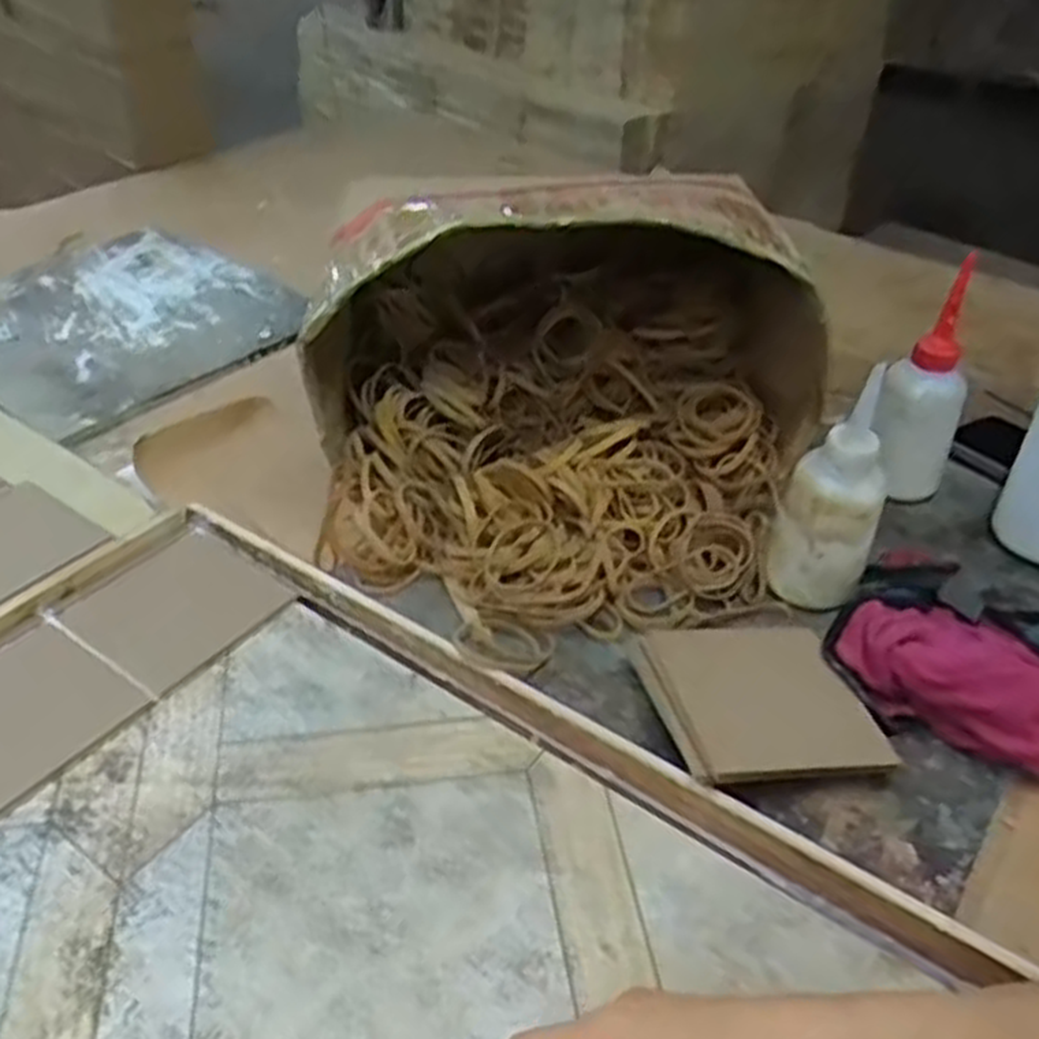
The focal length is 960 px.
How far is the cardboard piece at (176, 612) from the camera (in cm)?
59.1
